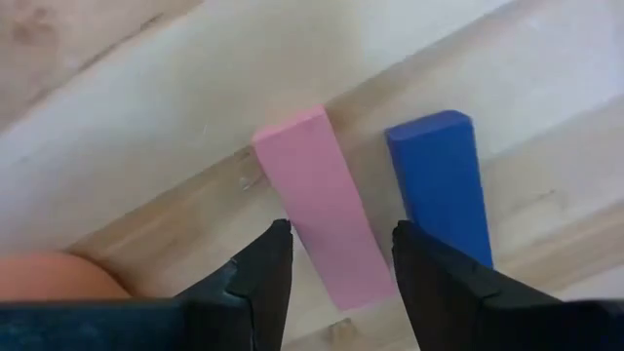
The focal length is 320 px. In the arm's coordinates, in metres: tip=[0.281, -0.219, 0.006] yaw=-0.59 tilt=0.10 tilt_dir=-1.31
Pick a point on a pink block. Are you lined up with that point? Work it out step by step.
Pink block: at (317, 199)
Spot straight below the gripper: (343, 230)
Error right in the picture ≈ -0.009 m
Error up in the picture ≈ 0.012 m
Picture right, in the arm's axes = (cos(yaw), sin(yaw)) = (cos(-0.59), sin(-0.59)) = (0.831, -0.556)
Picture up, in the arm's axes = (-sin(yaw), cos(yaw)) = (0.556, 0.831)
Move = error right × picture right + error up × picture up = -0.009 × (0.831, -0.556) + 0.012 × (0.556, 0.831) = (-0.001, 0.015) m
New position = tip + move = (0.281, -0.219) + (-0.001, 0.015) = (0.280, -0.204) m
Length of the move = √((-0.001)² + 0.015²) = 0.015 m
Lined up (within 0.02 m)? 0.015 < 0.02, so yes
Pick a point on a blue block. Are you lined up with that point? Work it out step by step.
Blue block: at (439, 185)
Spot straight below the gripper: (343, 230)
Error right in the picture ≈ 0.030 m
Error up in the picture ≈ 0.018 m
Picture right, in the arm's axes = (cos(yaw), sin(yaw)) = (cos(-0.59), sin(-0.59)) = (0.831, -0.556)
Picture up, in the arm's axes = (-sin(yaw), cos(yaw)) = (0.556, 0.831)
Move = error right × picture right + error up × picture up = 0.030 × (0.831, -0.556) + 0.018 × (0.556, 0.831) = (0.035, -0.002) m
New position = tip + move = (0.281, -0.219) + (0.035, -0.002) = (0.316, -0.221) m
Length of the move = √(0.035² + (-0.002)²) = 0.035 m
Lined up (within 0.02 m)? 0.035 ≥ 0.02, so no
